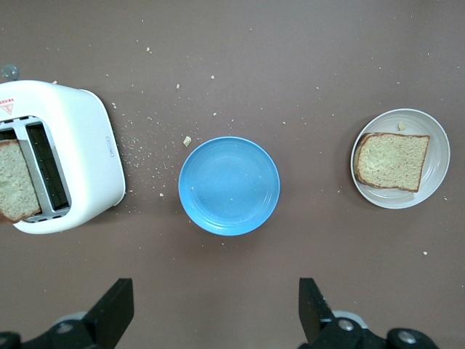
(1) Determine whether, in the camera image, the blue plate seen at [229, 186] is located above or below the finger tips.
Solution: In the camera image, the blue plate seen at [229, 186] is above the finger tips.
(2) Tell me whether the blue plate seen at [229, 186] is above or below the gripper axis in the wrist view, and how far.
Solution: In the gripper frame, the vertical correction needed to align with the blue plate is 0.4 inches up.
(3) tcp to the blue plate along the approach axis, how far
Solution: The gripper's remaining advance to be level with the blue plate is 16.0 inches.
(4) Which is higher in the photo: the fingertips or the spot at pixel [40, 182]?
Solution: In the photo, the spot at pixel [40, 182] appears higher than the fingertips.
